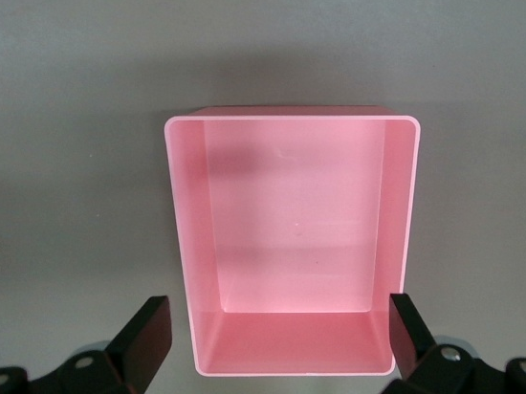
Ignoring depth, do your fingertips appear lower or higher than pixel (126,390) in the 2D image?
higher
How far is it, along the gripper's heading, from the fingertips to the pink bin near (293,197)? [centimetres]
~31.3 cm
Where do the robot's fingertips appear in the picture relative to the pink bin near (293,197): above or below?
below
